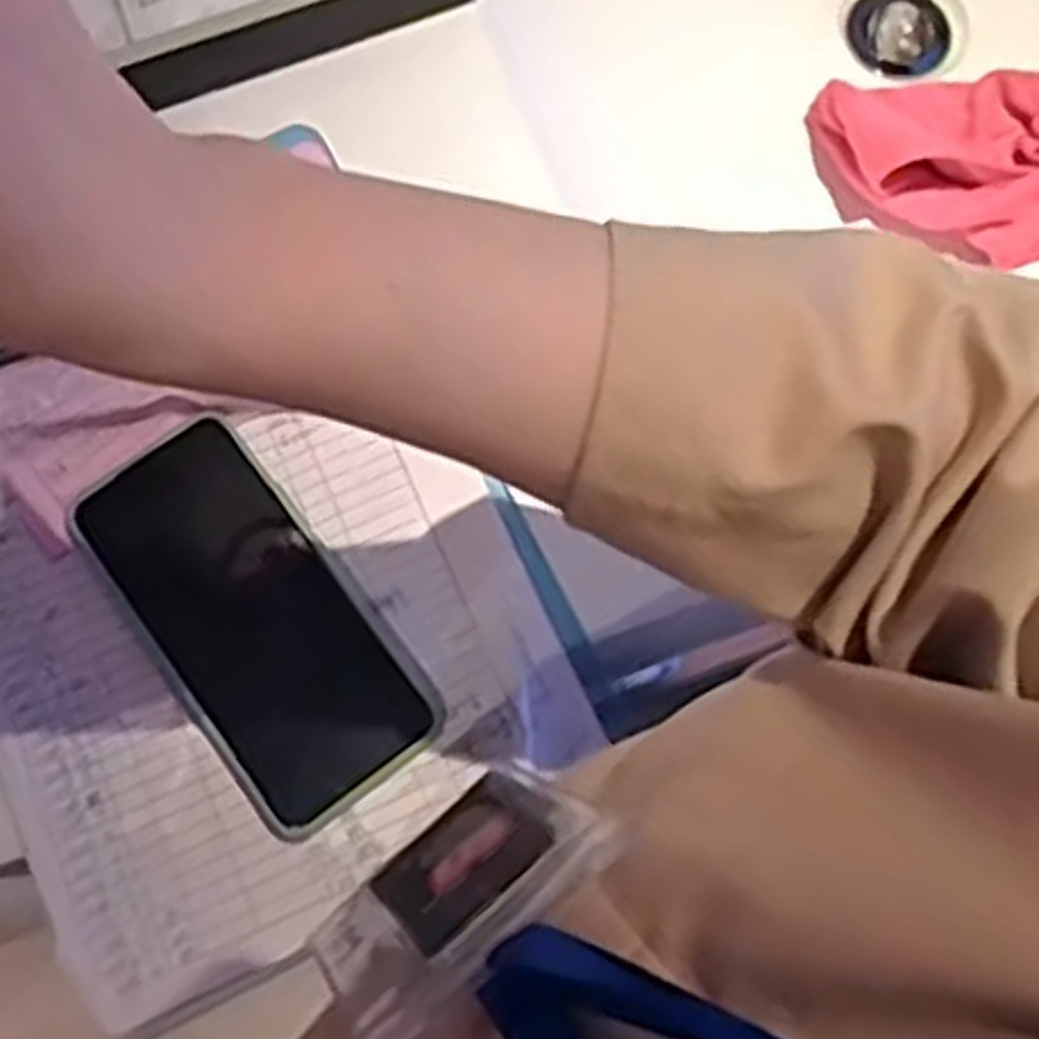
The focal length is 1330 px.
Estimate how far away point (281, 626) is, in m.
0.51
